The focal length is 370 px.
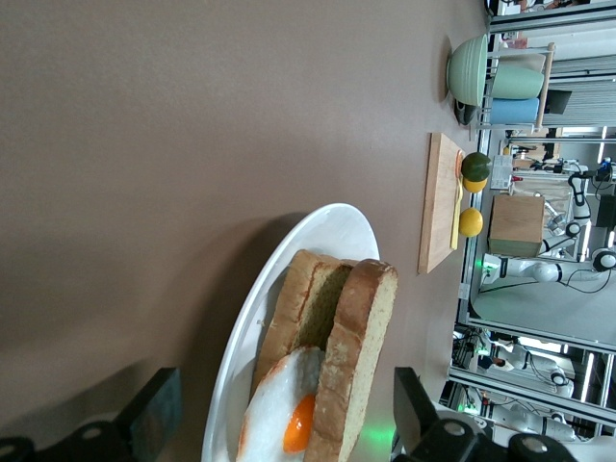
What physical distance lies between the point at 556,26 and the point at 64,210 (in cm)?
135.9

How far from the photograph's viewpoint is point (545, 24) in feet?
3.50

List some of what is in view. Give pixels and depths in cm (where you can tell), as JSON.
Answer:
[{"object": "fried egg", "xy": [285, 421], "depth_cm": 21.1}, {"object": "plate", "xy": [253, 318]}]

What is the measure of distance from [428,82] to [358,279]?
45.2 centimetres

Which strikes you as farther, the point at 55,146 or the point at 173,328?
the point at 173,328

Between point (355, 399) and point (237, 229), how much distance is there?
12.1 centimetres

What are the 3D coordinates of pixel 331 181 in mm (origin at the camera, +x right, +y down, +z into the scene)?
(17, -43, 303)

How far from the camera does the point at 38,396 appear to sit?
124 mm

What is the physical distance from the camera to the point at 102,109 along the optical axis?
5.18 inches

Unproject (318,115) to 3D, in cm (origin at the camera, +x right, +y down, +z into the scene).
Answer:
(0.5, -8.7, 27.0)

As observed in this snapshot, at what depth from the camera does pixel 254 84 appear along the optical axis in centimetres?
20.4

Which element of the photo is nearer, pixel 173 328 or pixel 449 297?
pixel 173 328

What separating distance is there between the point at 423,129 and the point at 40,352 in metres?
0.54

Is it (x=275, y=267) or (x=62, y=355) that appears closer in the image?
(x=62, y=355)

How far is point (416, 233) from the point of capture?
1.967 feet

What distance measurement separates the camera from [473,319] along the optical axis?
1875 millimetres

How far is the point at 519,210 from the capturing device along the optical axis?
8.538ft

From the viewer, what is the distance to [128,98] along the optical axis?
140 mm
